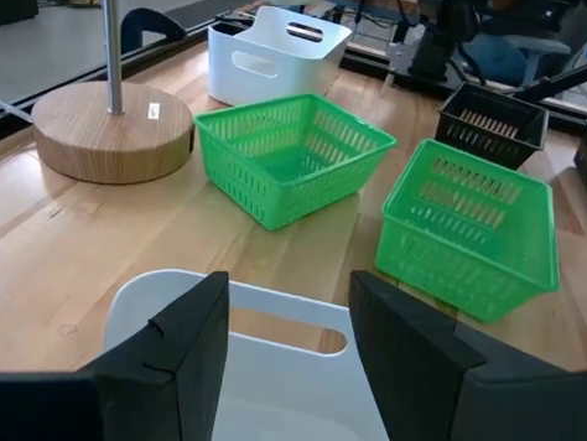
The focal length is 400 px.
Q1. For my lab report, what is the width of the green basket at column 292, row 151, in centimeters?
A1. Somewhere near 16.8 cm.

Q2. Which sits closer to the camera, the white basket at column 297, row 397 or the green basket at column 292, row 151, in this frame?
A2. The white basket is closer.

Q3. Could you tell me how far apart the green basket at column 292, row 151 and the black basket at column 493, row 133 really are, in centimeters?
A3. Close to 22.3 cm.

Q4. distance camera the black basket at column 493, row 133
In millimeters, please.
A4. That's 437 mm.

